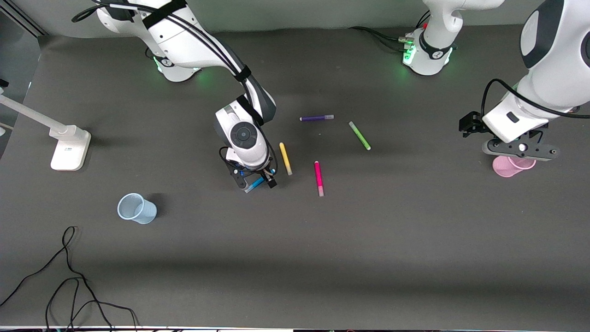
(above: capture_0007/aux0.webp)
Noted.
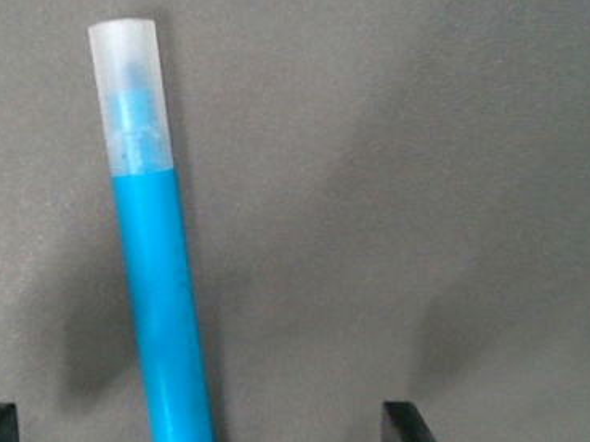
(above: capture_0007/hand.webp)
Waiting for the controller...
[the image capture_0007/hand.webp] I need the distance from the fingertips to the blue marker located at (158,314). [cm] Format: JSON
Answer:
{"estimate_cm": 3.7}
